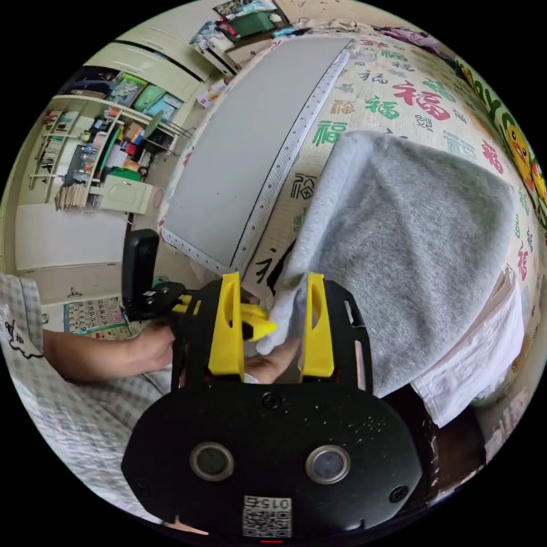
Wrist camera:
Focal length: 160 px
- The spot at pixel (x=217, y=354) nearer to the lens than the spot at pixel (x=217, y=406)?
- No
- The spot at pixel (x=317, y=351) nearer to the lens than the spot at pixel (x=208, y=399)?
- No
- Please report the distance between the lens and the spot at pixel (x=220, y=360).
- 2.4 inches
- I want to know how far the spot at pixel (x=350, y=360) is from the camera.
- 2.4 inches
- How far is the spot at pixel (x=317, y=351) located from the spot at pixel (x=220, y=360)?
- 1.7 inches
